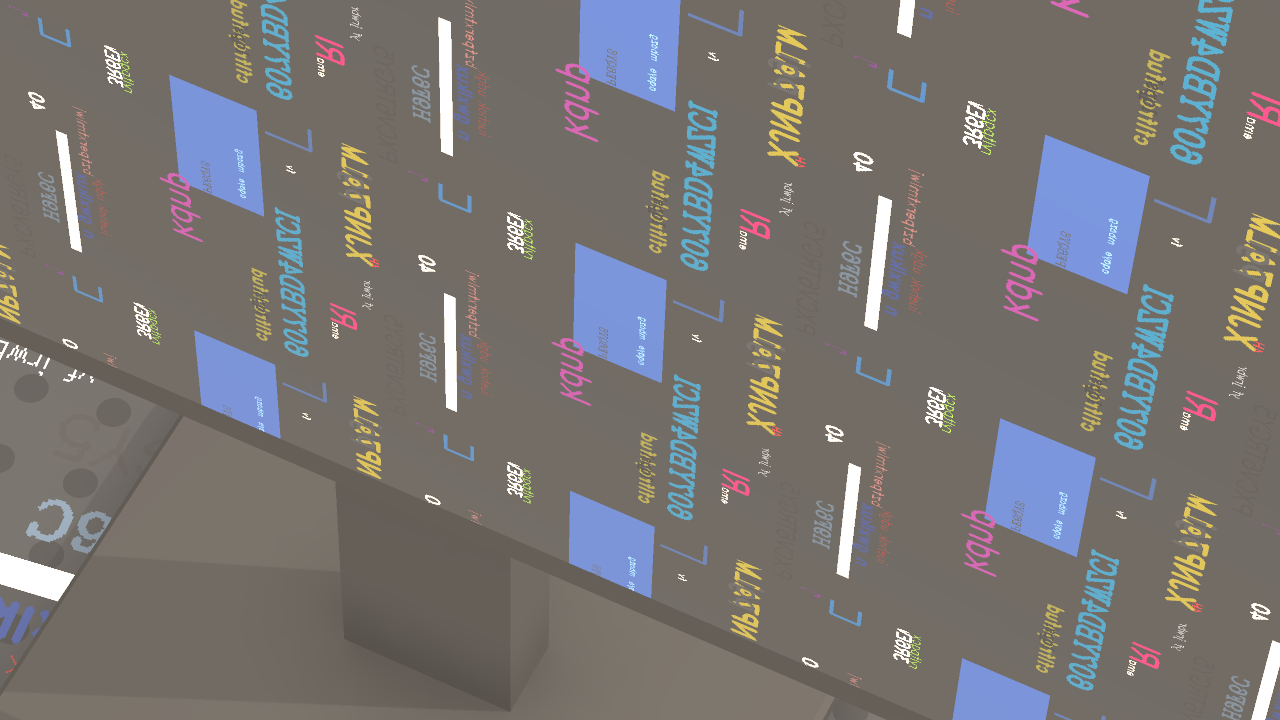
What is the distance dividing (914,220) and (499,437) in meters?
0.20

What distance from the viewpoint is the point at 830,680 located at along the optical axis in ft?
4.13

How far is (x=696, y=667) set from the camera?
4.555 ft

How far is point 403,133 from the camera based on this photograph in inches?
45.12

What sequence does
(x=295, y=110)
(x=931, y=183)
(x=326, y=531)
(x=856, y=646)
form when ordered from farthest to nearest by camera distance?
(x=326, y=531)
(x=856, y=646)
(x=295, y=110)
(x=931, y=183)

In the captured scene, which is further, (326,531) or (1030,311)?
(326,531)

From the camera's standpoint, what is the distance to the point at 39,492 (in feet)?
4.69

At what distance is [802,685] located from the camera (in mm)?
1386

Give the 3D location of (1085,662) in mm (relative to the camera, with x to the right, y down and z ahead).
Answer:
(113, 76, 1191)

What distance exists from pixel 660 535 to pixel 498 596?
0.10m

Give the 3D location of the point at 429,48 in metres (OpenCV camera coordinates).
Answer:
(-0.050, -0.074, 1.113)

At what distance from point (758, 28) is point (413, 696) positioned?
1.269 feet

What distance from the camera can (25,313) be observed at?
1304mm

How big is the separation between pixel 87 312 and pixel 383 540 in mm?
111

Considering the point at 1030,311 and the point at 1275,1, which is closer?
the point at 1275,1

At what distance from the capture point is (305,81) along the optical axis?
114.8 cm

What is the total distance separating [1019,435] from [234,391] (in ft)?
0.84

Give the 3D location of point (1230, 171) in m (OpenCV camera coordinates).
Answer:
(0.127, -0.040, 1.009)

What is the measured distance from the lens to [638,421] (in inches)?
47.23

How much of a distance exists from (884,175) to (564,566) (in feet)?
0.80

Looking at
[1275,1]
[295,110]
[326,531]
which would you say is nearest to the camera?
[1275,1]

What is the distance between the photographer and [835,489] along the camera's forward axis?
3.876 feet

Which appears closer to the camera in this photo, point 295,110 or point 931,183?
point 931,183
